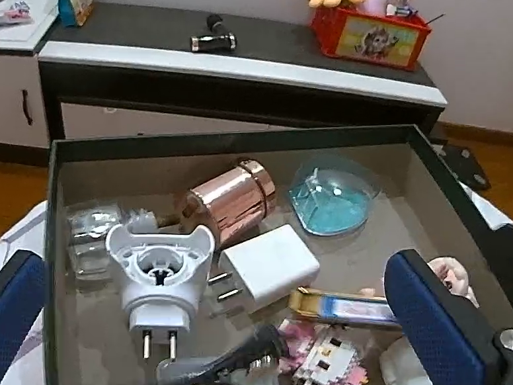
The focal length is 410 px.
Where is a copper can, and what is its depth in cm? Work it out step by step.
Pixel: (231, 203)
Edge pixels: (194, 227), (269, 175)
Size in pixels = sqrt((269 - 194)^2 + (227 - 175)^2) = 91 px
Actual size: about 5.8 cm
Distance from the camera = focal length * actual size / size in pixels = 410 * 5.8 / 91 = 26.1 cm
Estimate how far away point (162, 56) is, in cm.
104.0
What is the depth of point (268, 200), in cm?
25.9
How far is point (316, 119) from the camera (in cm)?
111.9
